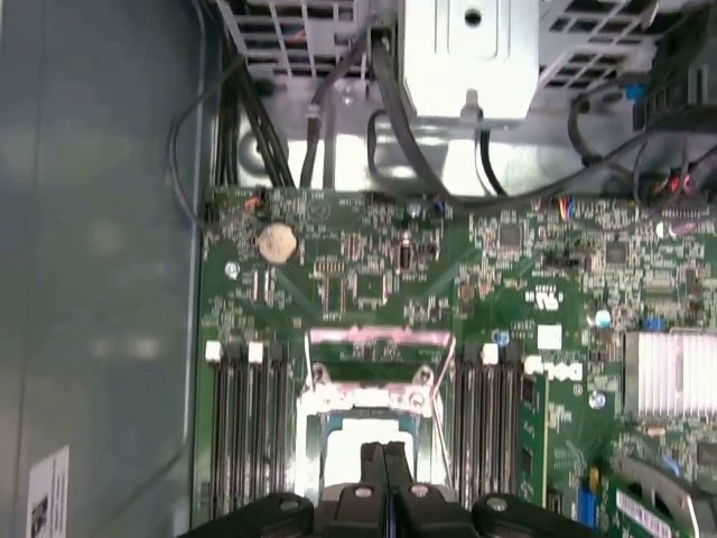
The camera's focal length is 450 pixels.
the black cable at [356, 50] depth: 8.3 in
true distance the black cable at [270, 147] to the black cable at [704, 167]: 9.2 in
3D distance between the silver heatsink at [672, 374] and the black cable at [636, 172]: 4.2 in
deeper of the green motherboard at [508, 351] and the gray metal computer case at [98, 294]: the green motherboard
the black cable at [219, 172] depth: 9.7 in
